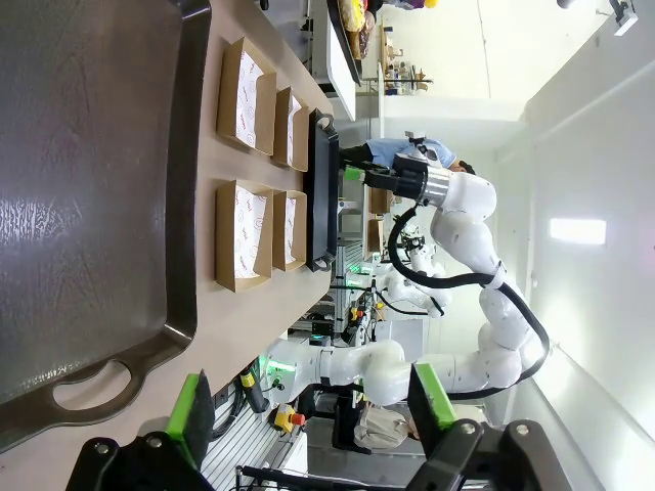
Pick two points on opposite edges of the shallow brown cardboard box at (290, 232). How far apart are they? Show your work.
Physical size ≈ 15.3 cm
Endpoints: (290, 191), (290, 270)
Size in pixels = 270 - 191 = 79 px
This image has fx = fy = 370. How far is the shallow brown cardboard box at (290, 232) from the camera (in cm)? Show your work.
Distance from the camera = focal length * physical size / size in pixels = 370 * 15.3 / 79 = 71.7 cm
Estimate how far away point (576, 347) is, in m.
2.451
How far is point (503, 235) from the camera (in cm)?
451.8
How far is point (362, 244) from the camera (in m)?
2.725
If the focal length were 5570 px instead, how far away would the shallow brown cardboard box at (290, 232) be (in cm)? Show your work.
Distance from the camera = focal length * physical size / size in pixels = 5570 * 15.3 / 79 = 1078.7 cm
